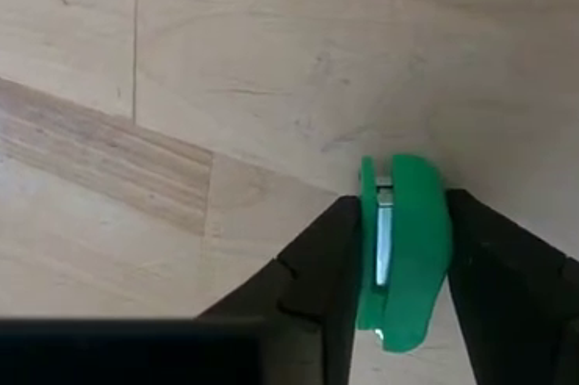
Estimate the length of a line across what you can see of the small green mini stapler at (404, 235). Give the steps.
Physical size ≈ 4.0 cm
Edges: (400, 353), (408, 154)
Apparent size = √((408 - 400)² + (353 - 154)²) = 199 px
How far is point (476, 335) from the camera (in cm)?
8.6
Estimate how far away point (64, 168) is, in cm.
12.9
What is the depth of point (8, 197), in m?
0.140
